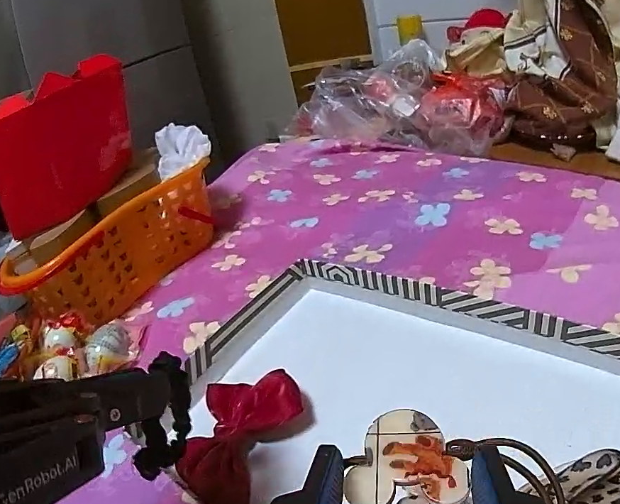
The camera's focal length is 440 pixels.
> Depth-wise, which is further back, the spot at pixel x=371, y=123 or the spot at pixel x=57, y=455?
spot at pixel x=371, y=123
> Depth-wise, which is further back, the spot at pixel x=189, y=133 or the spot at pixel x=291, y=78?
spot at pixel x=291, y=78
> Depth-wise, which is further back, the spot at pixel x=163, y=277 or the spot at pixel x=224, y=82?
spot at pixel x=224, y=82
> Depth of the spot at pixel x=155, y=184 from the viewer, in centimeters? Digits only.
53.0
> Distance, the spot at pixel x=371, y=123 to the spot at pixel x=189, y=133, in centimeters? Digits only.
38.2
